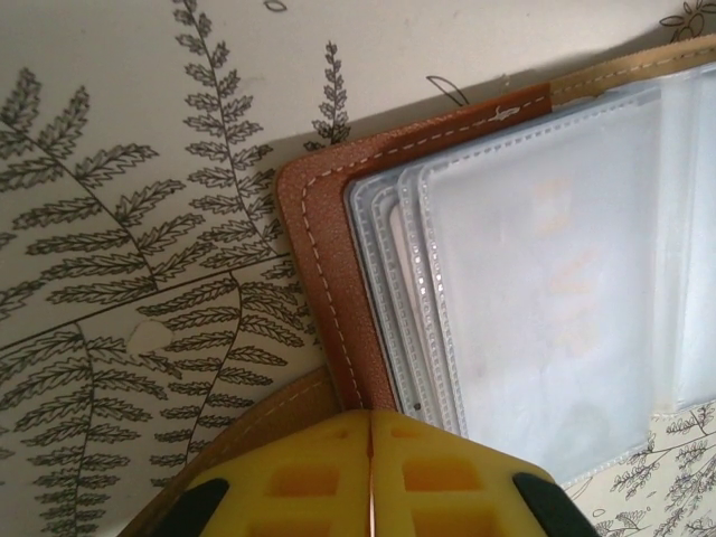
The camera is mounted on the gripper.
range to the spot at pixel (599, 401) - 11.0 cm
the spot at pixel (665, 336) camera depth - 11.5 cm
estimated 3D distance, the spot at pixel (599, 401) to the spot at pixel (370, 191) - 8.4 cm
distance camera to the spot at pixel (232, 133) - 6.9 cm
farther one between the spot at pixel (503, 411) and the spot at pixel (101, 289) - The spot at pixel (503, 411)
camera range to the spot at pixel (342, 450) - 7.2 cm
